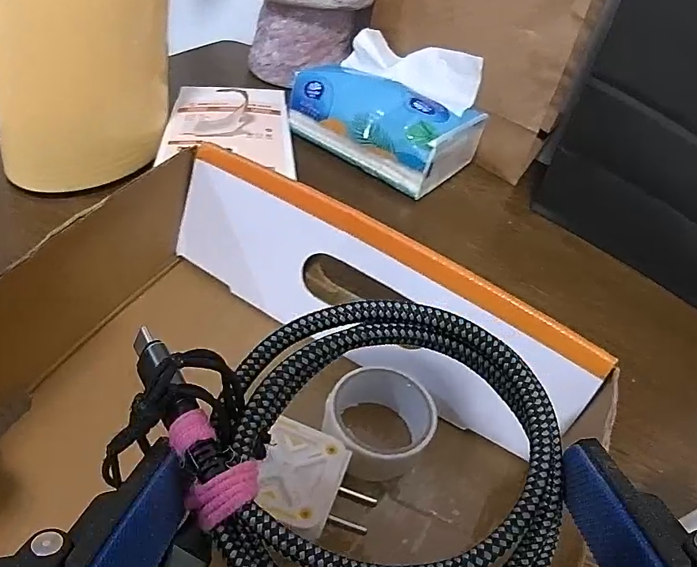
Depth of the spot at pixel column 197, row 565 from the viewer? Round it. Tell me briefly.
Somewhere near 10 cm.
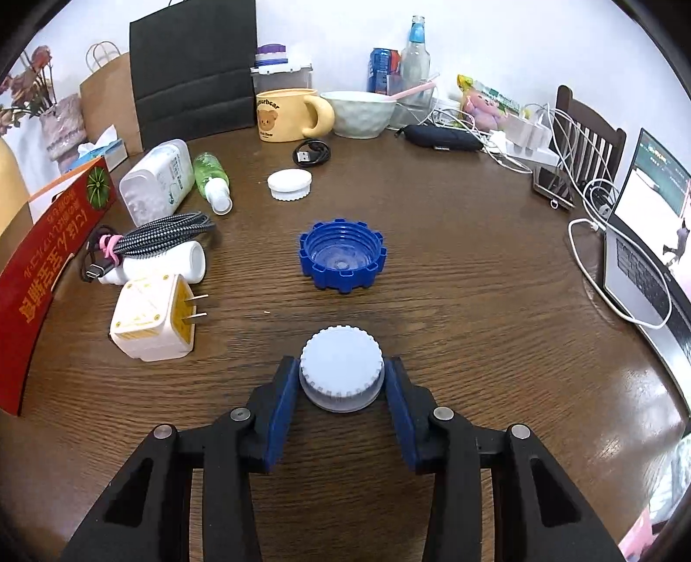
Depth of the spot at pixel column 175, row 179 from the viewer? Round it. Tell me briefly.
Somewhere near 21 cm.
